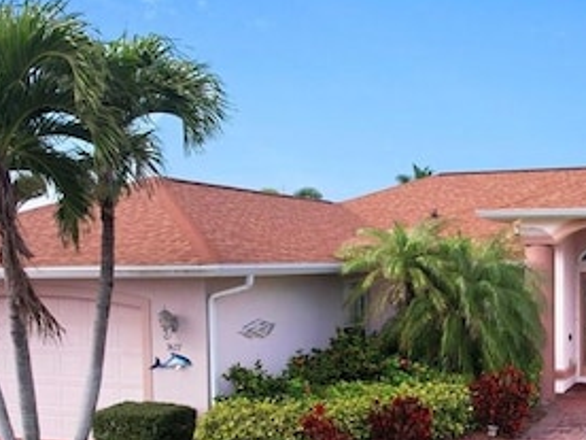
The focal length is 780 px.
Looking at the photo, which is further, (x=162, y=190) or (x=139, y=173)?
(x=162, y=190)

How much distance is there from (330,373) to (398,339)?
5.08ft

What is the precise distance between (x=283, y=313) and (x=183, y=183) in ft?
12.2

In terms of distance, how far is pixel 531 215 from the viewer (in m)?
14.5

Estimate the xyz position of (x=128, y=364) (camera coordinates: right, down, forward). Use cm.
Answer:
(-263, 238, 1302)

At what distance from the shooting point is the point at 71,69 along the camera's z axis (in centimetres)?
829

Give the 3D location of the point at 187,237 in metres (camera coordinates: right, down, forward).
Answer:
(-1.64, 0.31, 12.96)

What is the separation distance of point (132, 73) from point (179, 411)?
4809 mm

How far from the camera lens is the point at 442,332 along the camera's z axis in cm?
1317

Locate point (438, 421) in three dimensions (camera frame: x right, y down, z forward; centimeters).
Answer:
(222, 309, 1148)

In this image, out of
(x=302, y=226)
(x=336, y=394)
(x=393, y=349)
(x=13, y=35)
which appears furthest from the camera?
(x=302, y=226)

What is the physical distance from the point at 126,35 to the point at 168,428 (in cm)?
519

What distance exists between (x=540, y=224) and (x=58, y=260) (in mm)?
8802

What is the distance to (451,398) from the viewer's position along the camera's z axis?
38.4 ft

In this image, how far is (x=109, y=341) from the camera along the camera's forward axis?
13264 mm

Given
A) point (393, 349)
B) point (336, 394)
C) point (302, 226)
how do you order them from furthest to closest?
point (302, 226)
point (393, 349)
point (336, 394)

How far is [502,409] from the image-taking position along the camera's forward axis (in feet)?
39.1

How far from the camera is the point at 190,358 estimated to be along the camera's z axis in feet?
39.8

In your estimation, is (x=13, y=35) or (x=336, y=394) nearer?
(x=13, y=35)

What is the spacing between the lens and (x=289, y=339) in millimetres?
13940

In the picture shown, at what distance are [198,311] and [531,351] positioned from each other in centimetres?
609

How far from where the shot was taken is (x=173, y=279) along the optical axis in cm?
1240

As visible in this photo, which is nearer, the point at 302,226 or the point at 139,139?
the point at 139,139
